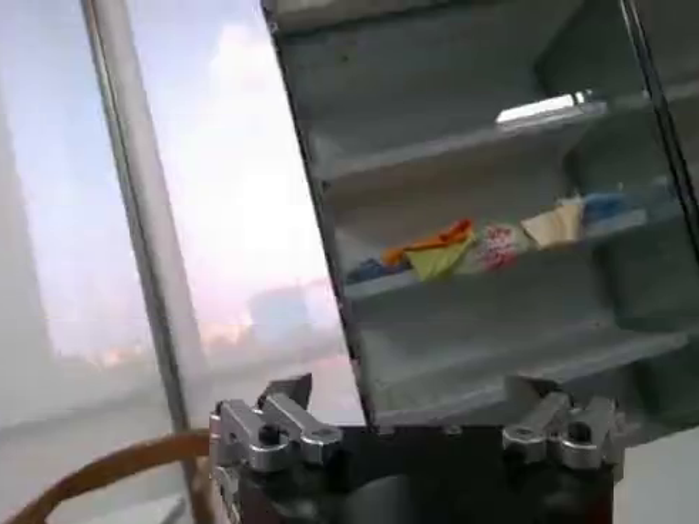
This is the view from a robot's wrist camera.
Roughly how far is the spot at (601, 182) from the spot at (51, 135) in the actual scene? 204 cm.
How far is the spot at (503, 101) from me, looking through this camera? 168 cm.
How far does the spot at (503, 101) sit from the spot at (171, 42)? 132 cm.
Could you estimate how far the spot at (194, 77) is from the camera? 190 cm.
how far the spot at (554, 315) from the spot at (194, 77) 164 cm.
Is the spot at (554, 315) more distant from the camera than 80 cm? Yes.
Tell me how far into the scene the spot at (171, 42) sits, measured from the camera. 192 cm.
